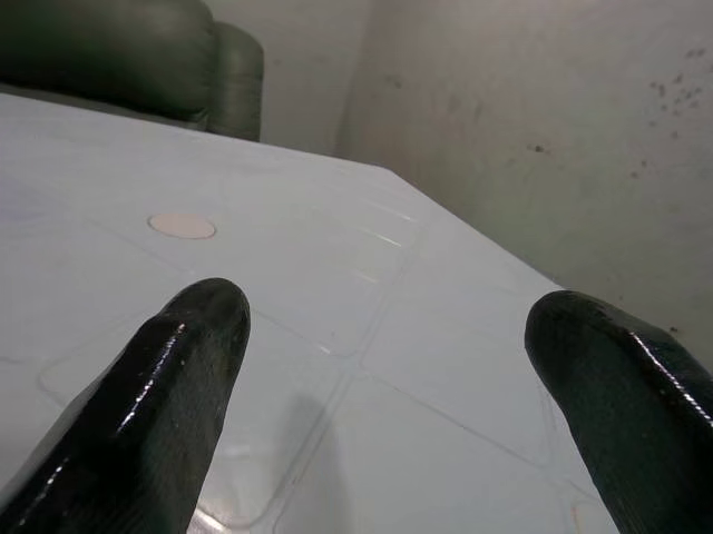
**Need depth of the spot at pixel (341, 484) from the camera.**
17.4 centimetres

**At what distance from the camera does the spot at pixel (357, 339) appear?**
27.3 centimetres

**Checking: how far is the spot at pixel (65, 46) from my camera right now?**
95.1 centimetres

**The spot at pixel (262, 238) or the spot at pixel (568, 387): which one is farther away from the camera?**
the spot at pixel (262, 238)

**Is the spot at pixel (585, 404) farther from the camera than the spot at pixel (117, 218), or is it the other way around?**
the spot at pixel (117, 218)

